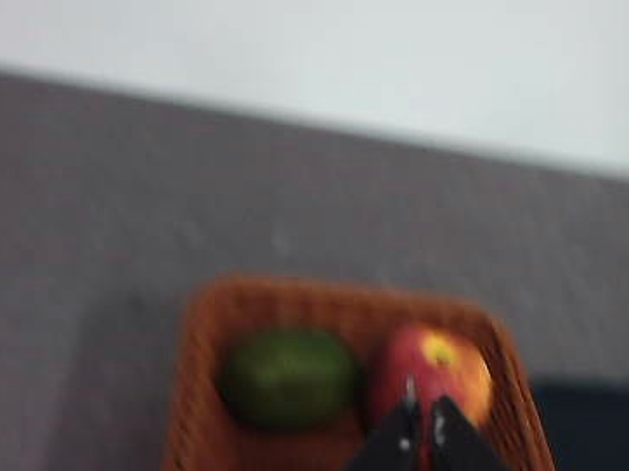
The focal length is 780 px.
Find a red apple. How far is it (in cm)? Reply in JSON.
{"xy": [427, 355], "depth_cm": 43.4}
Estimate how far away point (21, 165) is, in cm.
59.8
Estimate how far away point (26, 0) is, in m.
0.667
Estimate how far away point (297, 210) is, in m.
0.648
